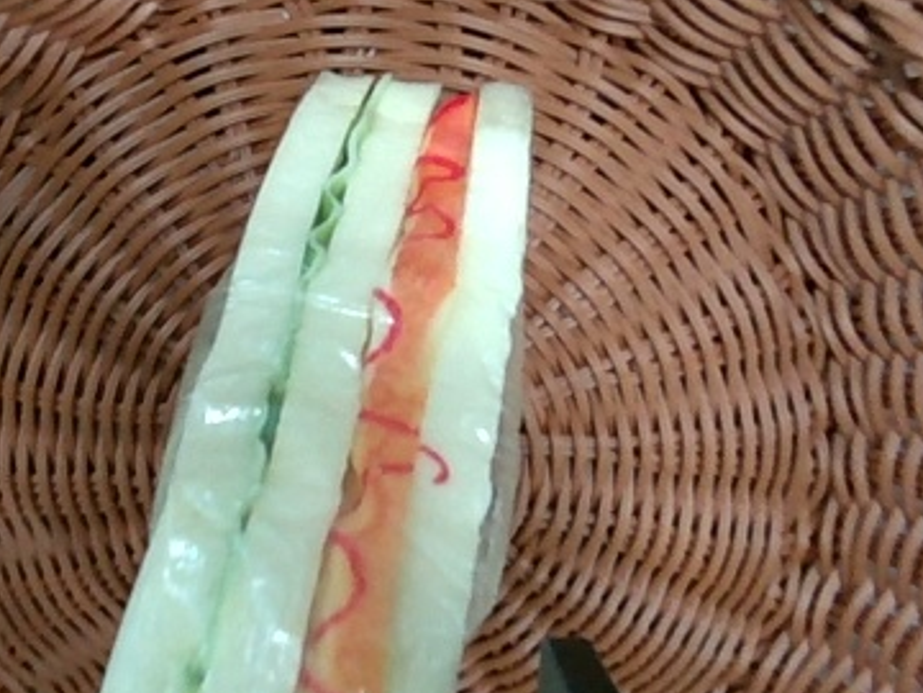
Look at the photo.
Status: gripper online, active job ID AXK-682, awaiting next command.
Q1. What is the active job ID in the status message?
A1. The active job ID is AXK-682.

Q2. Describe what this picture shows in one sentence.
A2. A layered sandwich with green and orange-red fillings, in what looks like clear wrapping, lies on a brown woven wicker surface.

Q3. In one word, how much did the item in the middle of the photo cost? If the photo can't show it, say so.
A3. Unknown

Q4. Figure out the three-component gripper-frame offset to the sandwich near (347, 476). Give it in inches.
A4. right: 0.6 in; up: 1.3 in; back: 0.3 in

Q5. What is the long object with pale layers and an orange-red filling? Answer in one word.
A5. Sandwich

